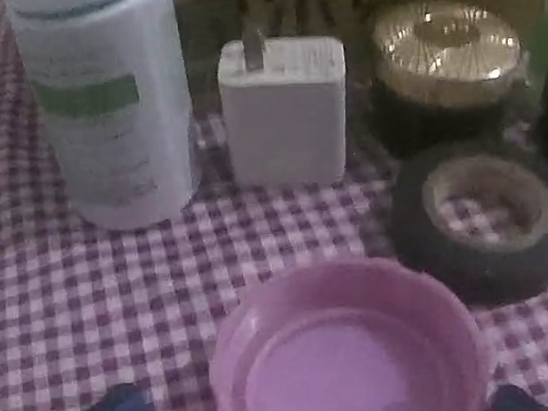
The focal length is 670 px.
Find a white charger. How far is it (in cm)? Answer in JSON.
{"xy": [284, 109], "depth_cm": 22.4}
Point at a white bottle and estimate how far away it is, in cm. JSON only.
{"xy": [97, 60], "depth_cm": 18.0}
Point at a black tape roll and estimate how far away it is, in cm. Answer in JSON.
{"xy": [488, 221], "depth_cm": 23.6}
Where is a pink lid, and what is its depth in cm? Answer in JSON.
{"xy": [350, 381], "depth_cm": 18.3}
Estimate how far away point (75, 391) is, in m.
0.189
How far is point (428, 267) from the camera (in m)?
0.213
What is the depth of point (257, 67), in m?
0.218
